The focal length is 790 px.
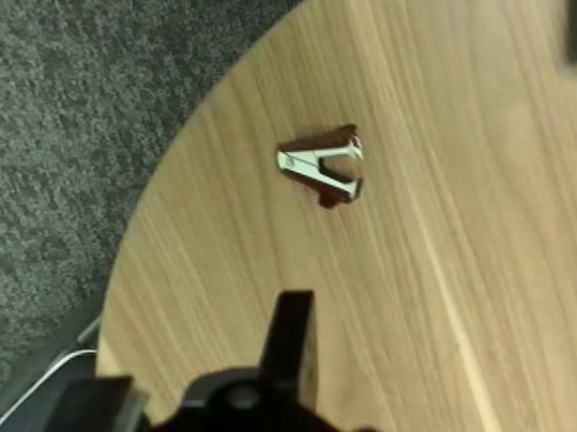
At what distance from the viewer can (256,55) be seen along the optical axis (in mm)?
511

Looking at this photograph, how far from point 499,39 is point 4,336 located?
137.7cm

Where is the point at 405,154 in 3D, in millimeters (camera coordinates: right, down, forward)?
(76, -40, 503)

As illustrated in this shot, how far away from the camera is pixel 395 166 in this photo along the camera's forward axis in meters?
0.507

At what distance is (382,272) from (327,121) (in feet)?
0.361

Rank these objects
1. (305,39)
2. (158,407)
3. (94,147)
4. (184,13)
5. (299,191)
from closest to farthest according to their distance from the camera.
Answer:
(305,39) → (299,191) → (158,407) → (184,13) → (94,147)

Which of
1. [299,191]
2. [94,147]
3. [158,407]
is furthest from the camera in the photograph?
[94,147]

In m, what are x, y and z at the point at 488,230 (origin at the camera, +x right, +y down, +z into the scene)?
(0.132, 0.009, 0.505)

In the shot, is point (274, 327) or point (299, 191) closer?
point (274, 327)

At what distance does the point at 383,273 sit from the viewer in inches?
21.05

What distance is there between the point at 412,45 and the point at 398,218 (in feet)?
0.373

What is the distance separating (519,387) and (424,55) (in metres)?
0.243

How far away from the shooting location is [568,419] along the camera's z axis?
1.763 ft

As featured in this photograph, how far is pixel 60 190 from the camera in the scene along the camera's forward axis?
57.29 inches

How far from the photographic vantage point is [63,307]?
1.562 m

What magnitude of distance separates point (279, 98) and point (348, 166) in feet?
0.203

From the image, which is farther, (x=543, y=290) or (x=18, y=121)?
(x=18, y=121)

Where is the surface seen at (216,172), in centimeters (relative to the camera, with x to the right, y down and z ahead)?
(-4.7, -2.9, 54.5)

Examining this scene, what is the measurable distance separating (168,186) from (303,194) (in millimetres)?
95

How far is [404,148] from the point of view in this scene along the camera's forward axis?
1.646 ft

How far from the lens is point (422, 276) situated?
0.528m

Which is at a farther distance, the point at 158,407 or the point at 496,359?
the point at 158,407

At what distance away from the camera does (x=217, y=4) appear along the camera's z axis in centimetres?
126.8
